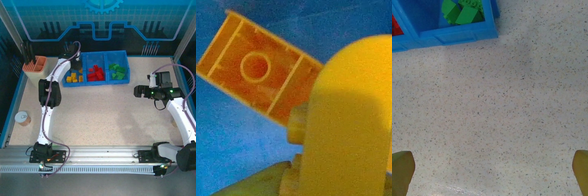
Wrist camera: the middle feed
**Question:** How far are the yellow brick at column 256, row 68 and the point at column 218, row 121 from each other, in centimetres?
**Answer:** 5.3 cm or so.

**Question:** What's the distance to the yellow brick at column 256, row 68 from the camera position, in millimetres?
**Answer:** Close to 133 mm.

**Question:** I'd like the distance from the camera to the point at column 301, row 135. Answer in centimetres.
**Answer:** The point at column 301, row 135 sits about 6.8 cm away.

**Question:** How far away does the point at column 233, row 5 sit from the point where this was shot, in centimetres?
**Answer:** The point at column 233, row 5 sits about 13.3 cm away.

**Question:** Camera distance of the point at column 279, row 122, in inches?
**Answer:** It's about 4.9 in away.

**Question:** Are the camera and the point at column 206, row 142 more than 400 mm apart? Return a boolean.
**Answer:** False

